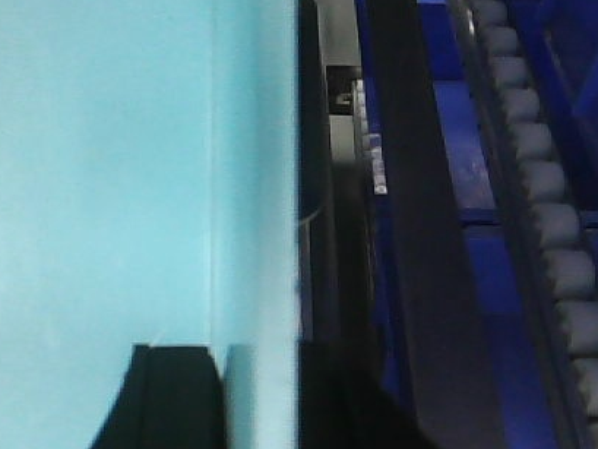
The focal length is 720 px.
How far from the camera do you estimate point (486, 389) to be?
1.161ft

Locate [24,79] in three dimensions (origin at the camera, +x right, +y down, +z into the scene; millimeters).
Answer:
(-73, -39, 187)

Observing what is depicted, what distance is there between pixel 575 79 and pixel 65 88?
38.9 cm

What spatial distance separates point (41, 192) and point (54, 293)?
1.05 inches

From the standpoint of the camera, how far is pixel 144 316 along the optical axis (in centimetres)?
18.6

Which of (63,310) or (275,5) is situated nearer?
(275,5)

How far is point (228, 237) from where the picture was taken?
160 mm

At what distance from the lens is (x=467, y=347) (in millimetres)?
367

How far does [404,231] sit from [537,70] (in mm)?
199

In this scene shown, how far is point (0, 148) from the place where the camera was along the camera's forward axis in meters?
0.185

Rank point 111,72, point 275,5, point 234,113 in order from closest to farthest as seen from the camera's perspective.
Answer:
point 275,5
point 234,113
point 111,72

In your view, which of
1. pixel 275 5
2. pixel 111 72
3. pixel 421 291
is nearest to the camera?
pixel 275 5

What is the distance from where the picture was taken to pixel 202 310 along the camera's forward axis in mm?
187

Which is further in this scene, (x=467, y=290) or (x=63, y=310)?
(x=467, y=290)

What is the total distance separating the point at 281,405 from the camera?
0.267 ft

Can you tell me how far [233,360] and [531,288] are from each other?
373 millimetres

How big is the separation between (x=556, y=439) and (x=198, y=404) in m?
0.371

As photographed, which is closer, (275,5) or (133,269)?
(275,5)

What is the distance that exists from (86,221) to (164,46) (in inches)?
2.06

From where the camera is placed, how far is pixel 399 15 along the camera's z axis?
53.6 centimetres

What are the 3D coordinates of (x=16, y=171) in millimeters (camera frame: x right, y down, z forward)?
(-74, -14, 185)

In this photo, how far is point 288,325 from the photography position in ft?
0.288

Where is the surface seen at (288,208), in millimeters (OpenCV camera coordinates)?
(-1, -2, 101)
